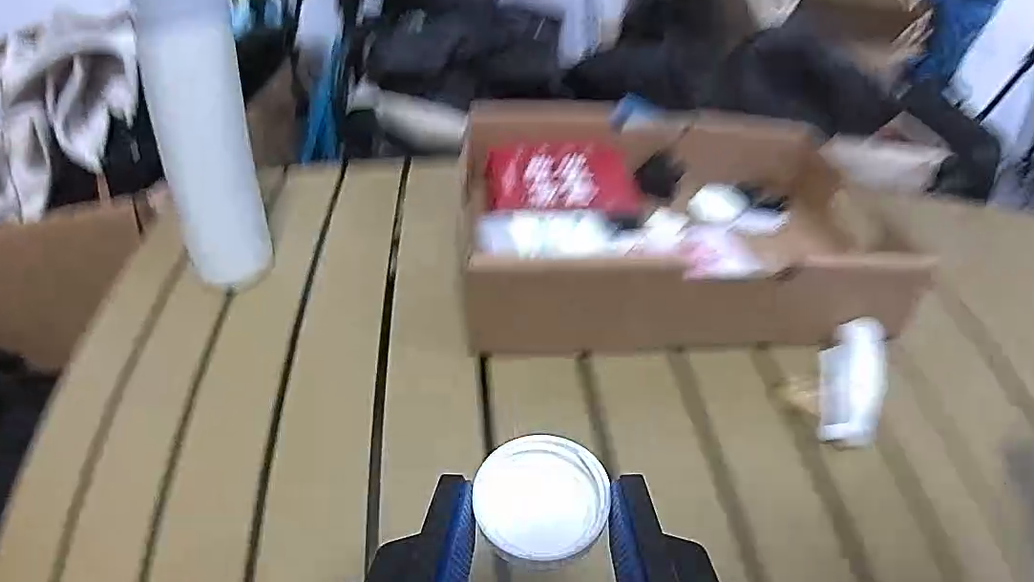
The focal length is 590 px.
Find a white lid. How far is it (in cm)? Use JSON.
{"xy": [540, 494], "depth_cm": 12.4}
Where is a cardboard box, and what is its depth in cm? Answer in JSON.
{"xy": [837, 261], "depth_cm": 32.3}
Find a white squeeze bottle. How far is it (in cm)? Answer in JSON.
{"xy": [185, 41], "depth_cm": 25.6}
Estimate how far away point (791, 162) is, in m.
0.49
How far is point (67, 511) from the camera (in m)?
0.23
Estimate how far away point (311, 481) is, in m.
0.27
